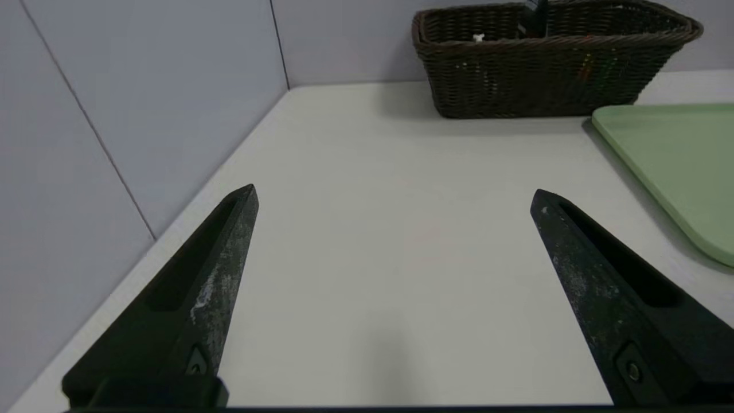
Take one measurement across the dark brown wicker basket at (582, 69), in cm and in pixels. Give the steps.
Physical size ≈ 25.4 cm
Edges: (423, 61), (672, 54)
Apparent size = √((672 − 423)² + (61 − 54)²) = 249 px
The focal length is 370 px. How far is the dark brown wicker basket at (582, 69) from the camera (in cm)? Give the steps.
Distance = focal length × physical size ÷ apparent size = 370 × 25.4 ÷ 249 = 37.7 cm
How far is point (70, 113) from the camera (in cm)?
24.8
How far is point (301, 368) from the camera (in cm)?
21.5
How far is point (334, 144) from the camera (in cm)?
45.2
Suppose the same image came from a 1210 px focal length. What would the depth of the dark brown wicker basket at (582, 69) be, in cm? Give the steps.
Distance = focal length × physical size ÷ apparent size = 1210 × 25.4 ÷ 249 = 123.4 cm
